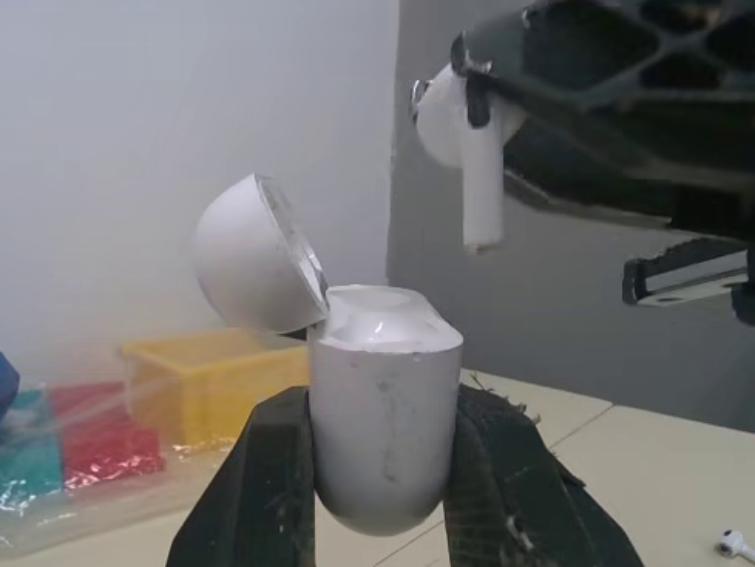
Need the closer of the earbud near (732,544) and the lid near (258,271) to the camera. lid
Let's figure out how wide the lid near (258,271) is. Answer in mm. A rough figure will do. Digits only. 15
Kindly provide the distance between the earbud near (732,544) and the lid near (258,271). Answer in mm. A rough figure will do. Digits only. 401
